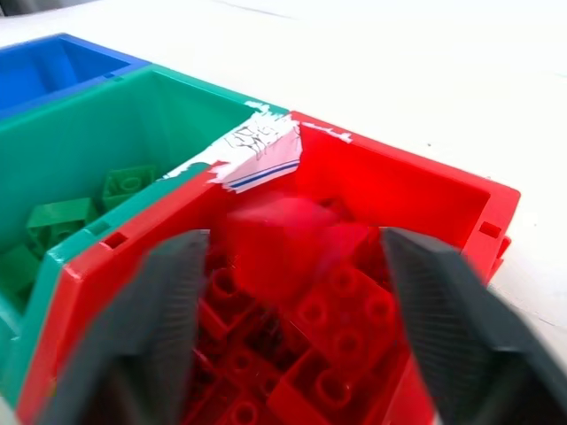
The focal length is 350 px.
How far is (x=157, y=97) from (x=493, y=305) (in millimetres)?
242

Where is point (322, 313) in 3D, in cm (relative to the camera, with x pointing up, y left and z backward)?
(-3.9, -1.7, -13.5)

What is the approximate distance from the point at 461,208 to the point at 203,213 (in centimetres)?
11.4

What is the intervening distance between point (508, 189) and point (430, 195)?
0.031 meters

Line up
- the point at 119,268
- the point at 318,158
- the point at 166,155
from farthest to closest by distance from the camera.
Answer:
the point at 166,155 → the point at 318,158 → the point at 119,268

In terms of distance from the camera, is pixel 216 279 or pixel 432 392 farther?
pixel 216 279

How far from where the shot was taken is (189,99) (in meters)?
0.232

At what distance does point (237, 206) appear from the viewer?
0.533 ft

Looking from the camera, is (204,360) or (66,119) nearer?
(204,360)

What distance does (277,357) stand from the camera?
0.140 metres

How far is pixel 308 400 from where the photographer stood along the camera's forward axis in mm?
118

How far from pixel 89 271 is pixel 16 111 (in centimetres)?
14.3

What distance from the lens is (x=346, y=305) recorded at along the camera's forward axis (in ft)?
0.446

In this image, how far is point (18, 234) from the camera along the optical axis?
20.5 cm

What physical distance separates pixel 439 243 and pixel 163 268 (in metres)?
0.064

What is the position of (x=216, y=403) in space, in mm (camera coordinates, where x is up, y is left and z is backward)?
(-72, 23, -130)

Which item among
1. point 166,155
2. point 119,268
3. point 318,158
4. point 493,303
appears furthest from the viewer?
point 166,155

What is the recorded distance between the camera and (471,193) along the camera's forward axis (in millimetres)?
151

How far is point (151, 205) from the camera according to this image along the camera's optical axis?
136 millimetres

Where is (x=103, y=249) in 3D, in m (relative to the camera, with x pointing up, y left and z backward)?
(-0.013, 0.060, -0.118)

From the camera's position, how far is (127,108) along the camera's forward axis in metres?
0.232

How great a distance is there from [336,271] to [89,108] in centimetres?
18.0

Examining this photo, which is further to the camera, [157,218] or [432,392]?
[157,218]
